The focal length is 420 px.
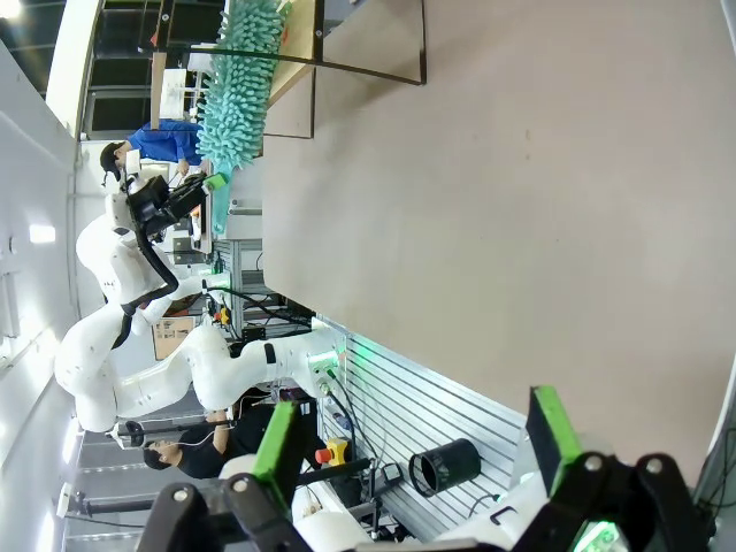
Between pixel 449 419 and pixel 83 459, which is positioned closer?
pixel 449 419

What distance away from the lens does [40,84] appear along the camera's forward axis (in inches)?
133.75

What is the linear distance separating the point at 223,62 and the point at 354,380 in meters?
0.786

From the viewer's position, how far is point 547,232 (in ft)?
1.218

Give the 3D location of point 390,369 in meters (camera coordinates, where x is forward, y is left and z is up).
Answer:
(0.886, -0.063, -0.175)

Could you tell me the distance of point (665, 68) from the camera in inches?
9.23

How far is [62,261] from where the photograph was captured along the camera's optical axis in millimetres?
4467

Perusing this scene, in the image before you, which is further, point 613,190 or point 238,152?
point 238,152

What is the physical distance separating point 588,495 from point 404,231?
1.712 ft

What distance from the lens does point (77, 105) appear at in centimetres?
387.0

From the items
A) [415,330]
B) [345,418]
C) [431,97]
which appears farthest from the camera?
[345,418]

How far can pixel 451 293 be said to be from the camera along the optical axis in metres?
0.507

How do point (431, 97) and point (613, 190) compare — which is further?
point (431, 97)

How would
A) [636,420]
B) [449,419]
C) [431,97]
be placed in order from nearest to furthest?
[636,420] < [431,97] < [449,419]

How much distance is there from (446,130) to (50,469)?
5050mm

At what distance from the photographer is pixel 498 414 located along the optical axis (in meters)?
0.597

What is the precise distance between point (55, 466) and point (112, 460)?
0.838 m

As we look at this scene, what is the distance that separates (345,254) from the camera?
2.457ft

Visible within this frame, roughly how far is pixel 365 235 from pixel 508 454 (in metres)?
0.418

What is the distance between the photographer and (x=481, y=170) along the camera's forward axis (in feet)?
1.444

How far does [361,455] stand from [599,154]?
92.6 cm

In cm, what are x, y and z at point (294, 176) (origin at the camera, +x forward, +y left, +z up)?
(94.6, 15.4, 26.0)

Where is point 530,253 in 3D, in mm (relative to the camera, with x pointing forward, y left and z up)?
(393, -168, 34)
